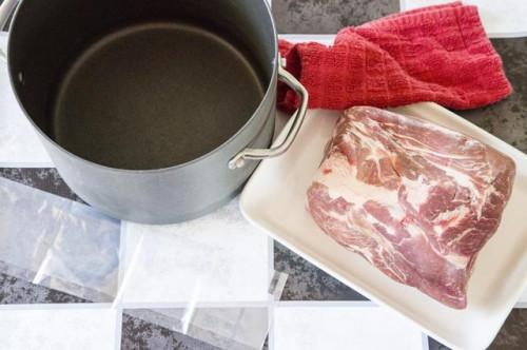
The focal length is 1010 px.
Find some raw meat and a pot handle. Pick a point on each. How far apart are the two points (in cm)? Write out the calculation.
Raw meat: at (410, 197), depth ≈ 101.5 cm
Pot handle: at (291, 131), depth ≈ 98.5 cm
Difference across the image ≈ 13.7 cm
Depth difference = 101.5 - 98.5 = 3.0 cm
Distance = sqrt(difference across the image^2 + depth difference^2) = sqrt(13.7^2 + 3.0^2) = 14.0 cm
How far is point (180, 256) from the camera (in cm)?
109.9
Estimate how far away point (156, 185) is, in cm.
94.1
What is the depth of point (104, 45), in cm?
115.1
